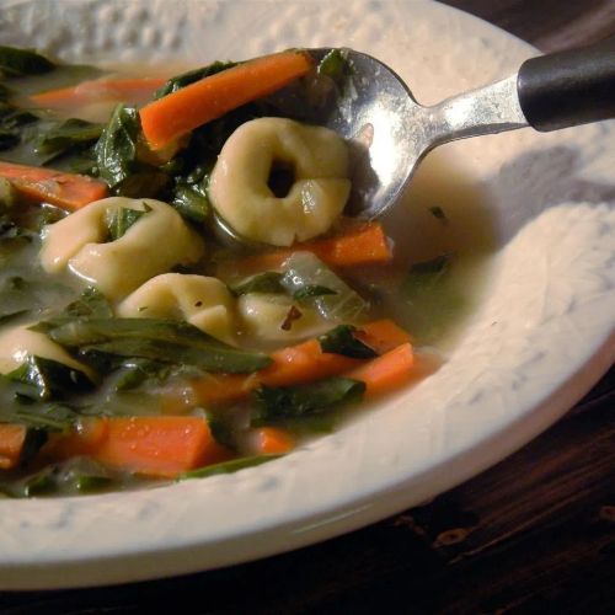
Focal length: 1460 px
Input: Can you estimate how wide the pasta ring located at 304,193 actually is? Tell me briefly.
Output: Something like 3 cm.
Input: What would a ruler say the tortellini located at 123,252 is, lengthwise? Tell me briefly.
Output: Probably 3 cm.
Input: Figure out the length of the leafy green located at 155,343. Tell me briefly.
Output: Looks like 4 cm.
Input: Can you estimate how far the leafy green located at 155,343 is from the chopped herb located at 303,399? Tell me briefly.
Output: Somewhere around 3 cm.
